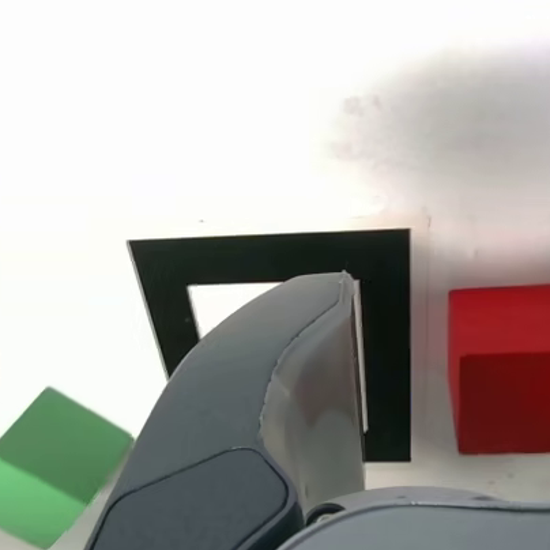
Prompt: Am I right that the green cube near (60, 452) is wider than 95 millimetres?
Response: No.

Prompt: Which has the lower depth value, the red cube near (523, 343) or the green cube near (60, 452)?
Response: The red cube.

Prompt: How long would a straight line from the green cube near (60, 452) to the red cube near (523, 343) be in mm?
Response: 175 millimetres.

